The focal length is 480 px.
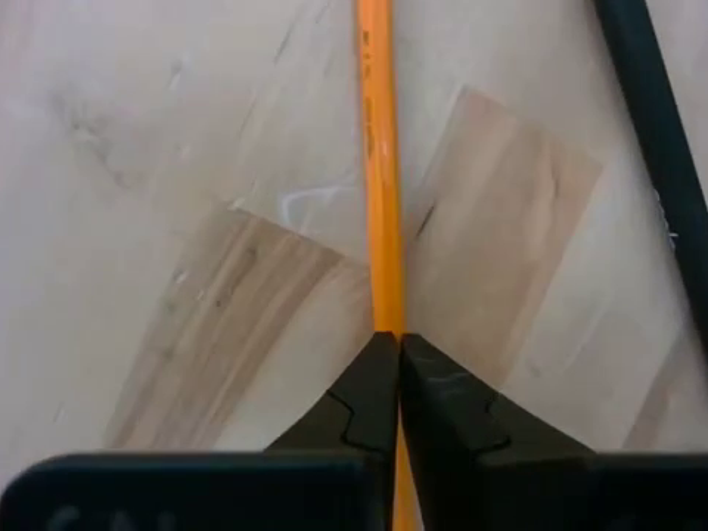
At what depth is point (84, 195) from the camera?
0.327 feet

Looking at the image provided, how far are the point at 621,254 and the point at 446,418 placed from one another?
0.086 m

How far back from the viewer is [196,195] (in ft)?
0.341

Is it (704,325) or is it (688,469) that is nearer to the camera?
(688,469)

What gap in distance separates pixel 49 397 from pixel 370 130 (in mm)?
92

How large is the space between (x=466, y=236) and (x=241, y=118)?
5.9 centimetres

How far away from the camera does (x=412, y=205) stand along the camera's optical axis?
0.114 m

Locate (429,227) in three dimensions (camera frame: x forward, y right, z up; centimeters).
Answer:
(11.5, 1.8, 0.9)

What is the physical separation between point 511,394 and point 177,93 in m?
0.108

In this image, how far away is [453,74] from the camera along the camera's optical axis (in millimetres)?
112

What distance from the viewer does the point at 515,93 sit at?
11.5 cm

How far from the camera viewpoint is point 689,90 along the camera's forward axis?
0.124 meters

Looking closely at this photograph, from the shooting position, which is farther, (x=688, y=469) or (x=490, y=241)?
(x=490, y=241)

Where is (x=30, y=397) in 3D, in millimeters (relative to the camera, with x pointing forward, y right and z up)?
(102, -70, -29)

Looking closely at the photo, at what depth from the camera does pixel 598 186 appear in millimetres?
123

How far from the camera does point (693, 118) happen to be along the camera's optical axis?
12.6cm

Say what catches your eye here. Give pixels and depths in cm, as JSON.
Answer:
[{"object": "orange pencil", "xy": [381, 176], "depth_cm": 10.7}, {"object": "black pen", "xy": [677, 207], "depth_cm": 12.2}]
